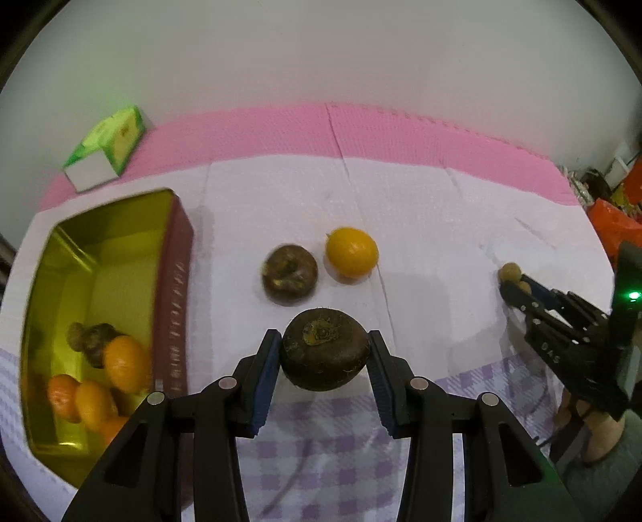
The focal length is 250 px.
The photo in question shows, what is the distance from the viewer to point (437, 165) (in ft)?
0.93

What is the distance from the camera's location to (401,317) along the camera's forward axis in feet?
0.59

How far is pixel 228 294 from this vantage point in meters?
0.18

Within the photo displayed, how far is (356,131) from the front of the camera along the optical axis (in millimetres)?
299

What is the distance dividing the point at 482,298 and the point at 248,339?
0.20 meters

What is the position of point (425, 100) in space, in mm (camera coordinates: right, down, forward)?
(177, -293, 321)

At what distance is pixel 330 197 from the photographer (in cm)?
23.2

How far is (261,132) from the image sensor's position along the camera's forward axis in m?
0.28

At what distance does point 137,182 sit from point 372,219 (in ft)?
0.96

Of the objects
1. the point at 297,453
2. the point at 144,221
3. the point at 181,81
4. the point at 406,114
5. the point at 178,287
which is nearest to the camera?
the point at 297,453

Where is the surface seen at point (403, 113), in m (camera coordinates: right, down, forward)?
(0.140, -0.272, 0.346)

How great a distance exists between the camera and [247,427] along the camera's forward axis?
6.2cm

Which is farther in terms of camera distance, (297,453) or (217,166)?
(217,166)

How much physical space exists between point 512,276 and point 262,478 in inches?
10.62

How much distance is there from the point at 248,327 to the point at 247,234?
82 millimetres

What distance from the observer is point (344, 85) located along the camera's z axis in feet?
0.99

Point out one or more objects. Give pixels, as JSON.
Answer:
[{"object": "brown fruit", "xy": [94, 339]}]

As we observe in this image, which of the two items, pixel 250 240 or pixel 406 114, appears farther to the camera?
pixel 406 114
